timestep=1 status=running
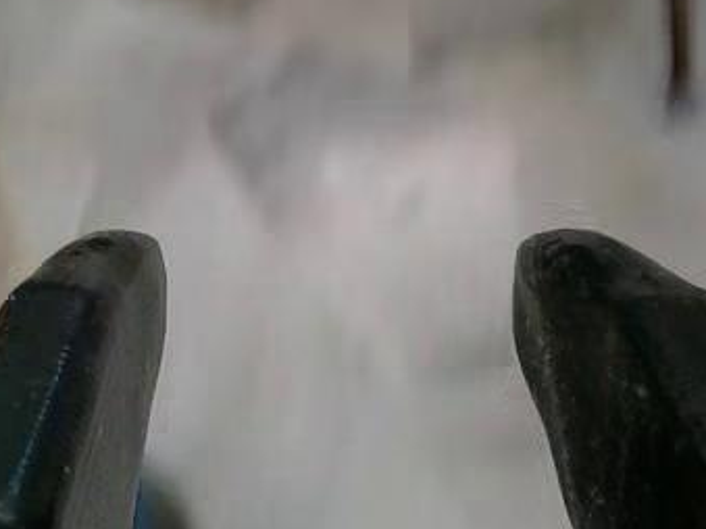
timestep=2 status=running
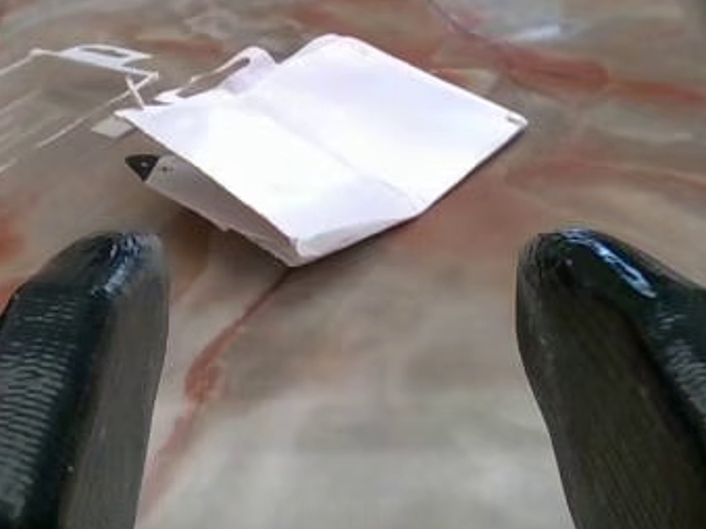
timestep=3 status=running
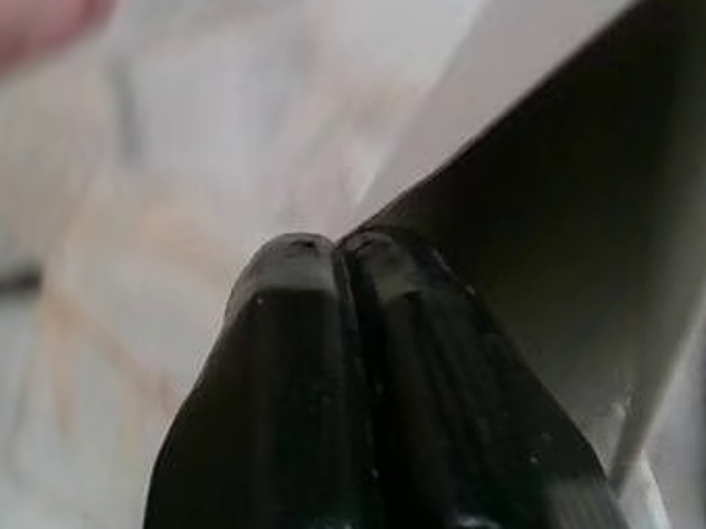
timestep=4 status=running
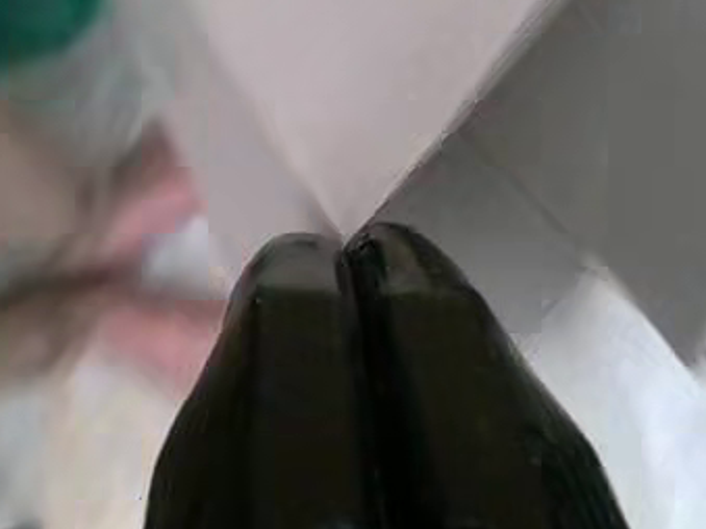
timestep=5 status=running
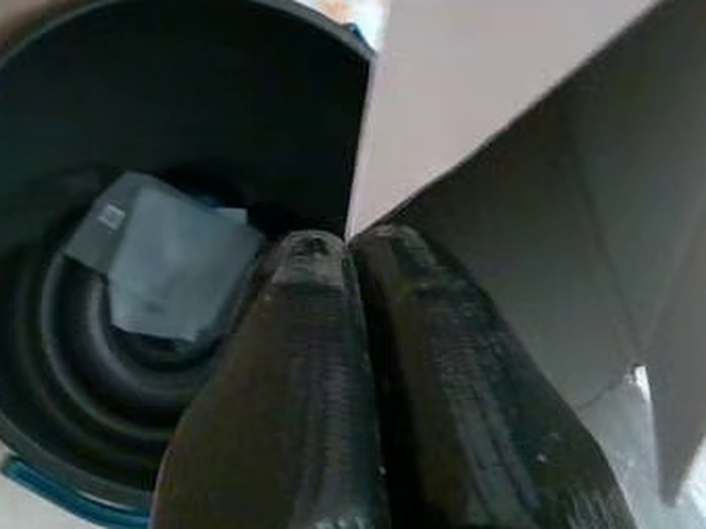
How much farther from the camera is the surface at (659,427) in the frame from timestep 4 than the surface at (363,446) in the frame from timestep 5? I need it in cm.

56.8 centimetres

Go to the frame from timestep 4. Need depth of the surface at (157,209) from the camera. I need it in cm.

approx. 71.6 centimetres

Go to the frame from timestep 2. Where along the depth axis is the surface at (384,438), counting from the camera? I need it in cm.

approx. 18.5 centimetres

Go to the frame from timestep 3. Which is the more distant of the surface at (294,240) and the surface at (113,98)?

the surface at (113,98)

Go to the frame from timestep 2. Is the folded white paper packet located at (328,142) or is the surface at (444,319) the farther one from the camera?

the folded white paper packet located at (328,142)

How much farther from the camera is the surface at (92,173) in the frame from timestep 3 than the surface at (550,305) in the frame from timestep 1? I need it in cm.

68.4 centimetres

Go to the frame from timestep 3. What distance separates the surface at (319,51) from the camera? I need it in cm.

approx. 70.7 centimetres

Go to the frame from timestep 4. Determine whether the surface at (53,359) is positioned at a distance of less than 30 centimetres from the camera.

no

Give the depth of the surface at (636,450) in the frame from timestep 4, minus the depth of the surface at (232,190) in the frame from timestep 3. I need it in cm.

-9.5 centimetres

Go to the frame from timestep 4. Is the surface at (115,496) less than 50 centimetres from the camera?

no

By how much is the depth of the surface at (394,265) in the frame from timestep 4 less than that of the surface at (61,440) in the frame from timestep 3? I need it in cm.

69.7 centimetres

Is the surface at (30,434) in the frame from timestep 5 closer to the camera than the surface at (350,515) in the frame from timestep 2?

no

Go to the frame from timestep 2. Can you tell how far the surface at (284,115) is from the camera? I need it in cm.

approx. 27.9 centimetres

